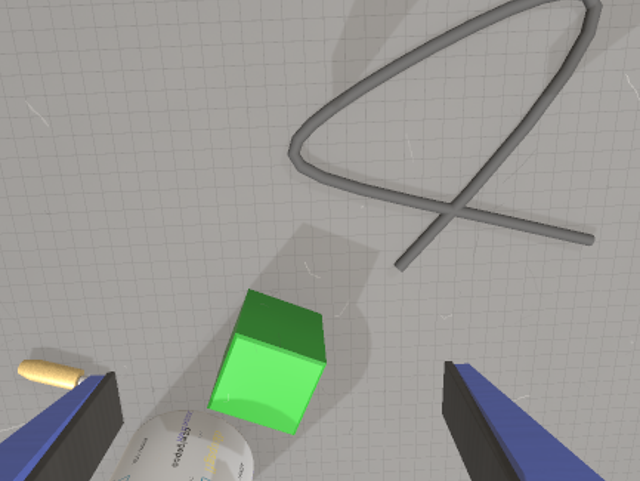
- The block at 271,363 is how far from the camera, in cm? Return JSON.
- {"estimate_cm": 18.3}
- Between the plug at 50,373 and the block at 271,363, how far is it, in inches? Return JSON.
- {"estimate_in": 5.1}
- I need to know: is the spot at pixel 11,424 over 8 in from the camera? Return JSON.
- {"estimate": true}
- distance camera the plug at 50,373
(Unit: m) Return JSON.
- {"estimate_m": 0.224}
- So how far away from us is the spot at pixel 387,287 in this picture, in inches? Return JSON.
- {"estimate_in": 9.0}
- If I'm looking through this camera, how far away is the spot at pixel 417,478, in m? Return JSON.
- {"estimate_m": 0.266}
